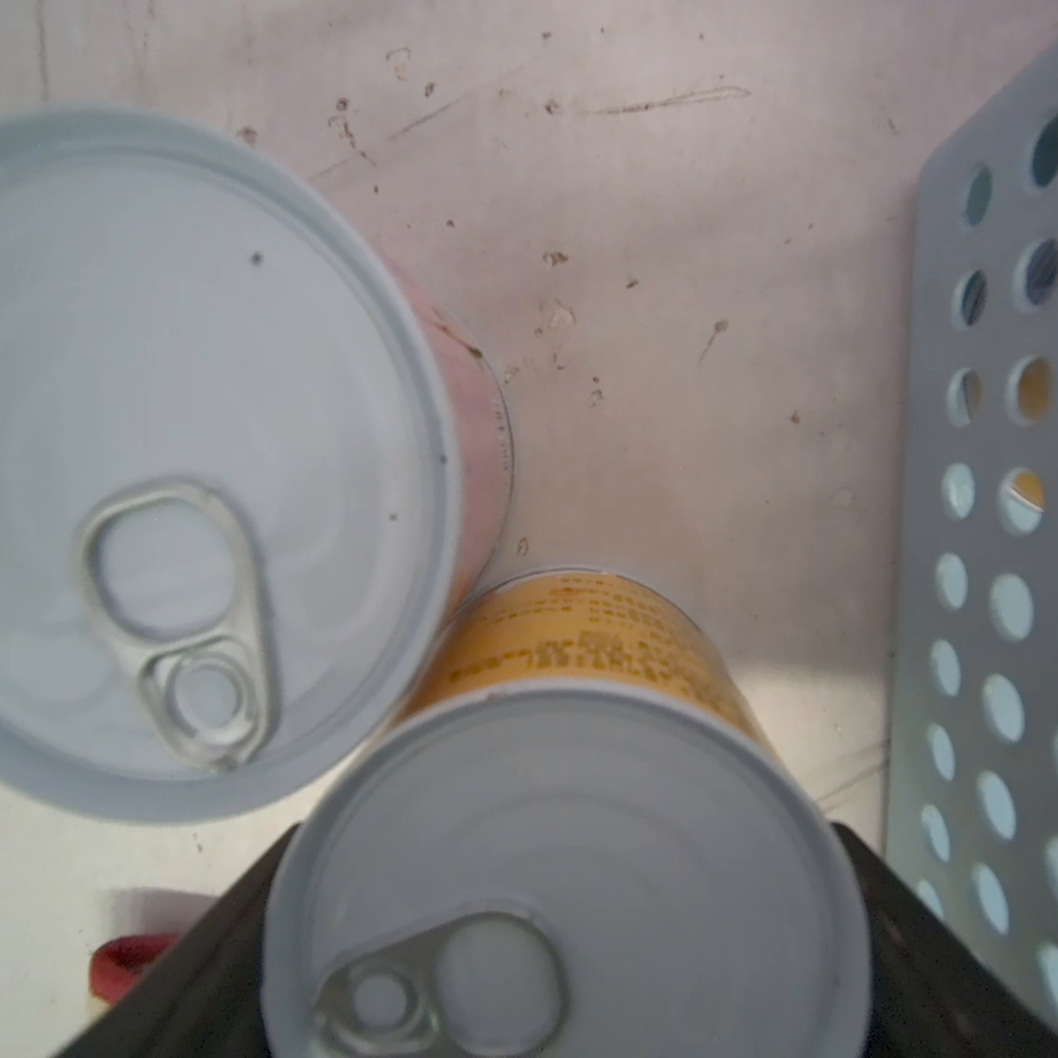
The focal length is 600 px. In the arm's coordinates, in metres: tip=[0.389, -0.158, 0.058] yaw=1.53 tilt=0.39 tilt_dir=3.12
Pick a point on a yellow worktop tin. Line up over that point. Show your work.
Yellow worktop tin: at (567, 869)
Where the gripper would land: (575, 857)
Gap right in the image ≈ 0.000 m
Gap up in the image ≈ 0.012 m (as if seen from straight overhead; perspective puts the point's pixel below the landing spot)
Image right, in the arm's axes = (cos(yaw), sin(yaw)) = (cos(1.53), sin(1.53)) = (0.041, 0.999)
Image up, in the arm's axes = (-sin(yaw), cos(yaw)) = (-0.999, 0.041)
Move = gap right * image right + gap up * image up = 0.000 * (0.041, 0.999) + 0.012 * (-0.999, 0.041) = (-0.012, 0.000) m
Target = tip + move = (0.389, -0.158) + (-0.012, 0.000) = (0.377, -0.158) m
Length of the move = sqrt((-0.012)^2 + 0.000^2) = 0.012 m
Lined up before moving (within 0.02 m)? 0.012 < 0.02, so yes
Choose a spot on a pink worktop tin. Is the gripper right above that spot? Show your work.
Pink worktop tin: at (128, 458)
Where the gripper would land: (575, 857)
Gap right in the image ≈ -0.050 m
Gap up in the image ≈ 0.060 m
Image right, in the arm's axes = (cos(yaw), sin(yaw)) = (cos(1.53), sin(1.53)) = (0.041, 0.999)
Image up, in the arm's axes = (-sin(yaw), cos(yaw)) = (-0.999, 0.041)
Move = gap right * image right + gap up * image up = -0.050 * (0.041, 0.999) + 0.060 * (-0.999, 0.041) = (-0.062, -0.047) m
Target = tip + move = (0.389, -0.158) + (-0.062, -0.047) = (0.327, -0.205) m
Length of the move = sqrt((-0.062)^2 + (-0.047)^2) = 0.078 m
Lined up (within 0.02 m)? 0.078 >= 0.02, so no
